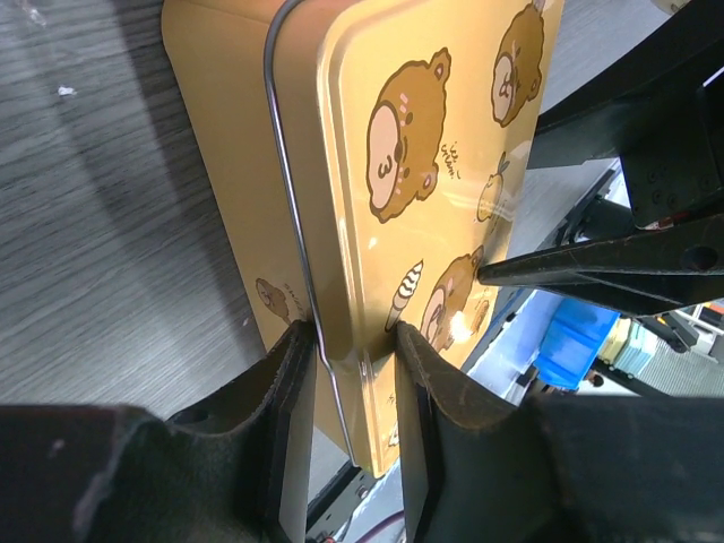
[request] distance the spot at column 59, row 86 and the spot at column 459, row 272
Measure in millimeters. Leave out the unit.
[reply] 136
[request] How far does the camera sit from the spot at column 459, row 272? Measure in millimeters. Leave out the unit.
[reply] 174
[request] How far away from the viewer does the spot at column 680, row 50 sit? Measure in millimeters. Leave out the unit.
[reply] 154
